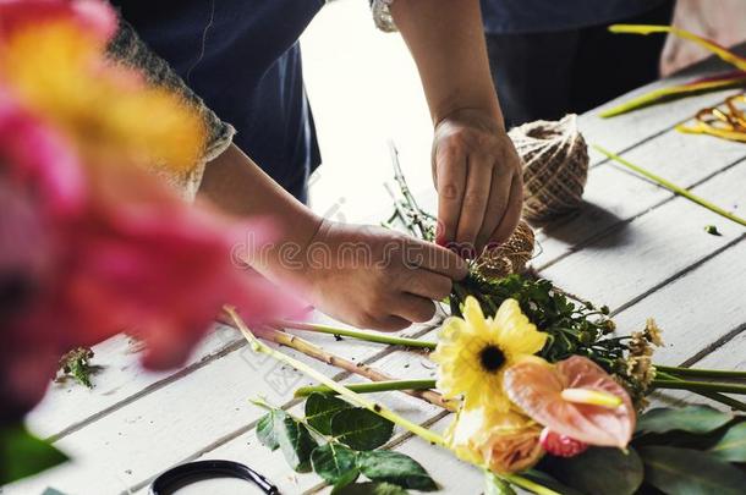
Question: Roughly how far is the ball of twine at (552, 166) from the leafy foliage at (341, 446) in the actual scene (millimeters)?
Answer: 434 millimetres

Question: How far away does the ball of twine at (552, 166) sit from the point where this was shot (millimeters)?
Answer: 1345 millimetres

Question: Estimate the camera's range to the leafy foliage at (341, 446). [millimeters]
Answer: 1043 millimetres

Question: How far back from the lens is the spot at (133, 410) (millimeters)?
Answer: 1162 millimetres

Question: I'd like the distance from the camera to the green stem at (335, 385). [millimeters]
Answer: 1096 millimetres

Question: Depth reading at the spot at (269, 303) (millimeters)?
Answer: 562 millimetres

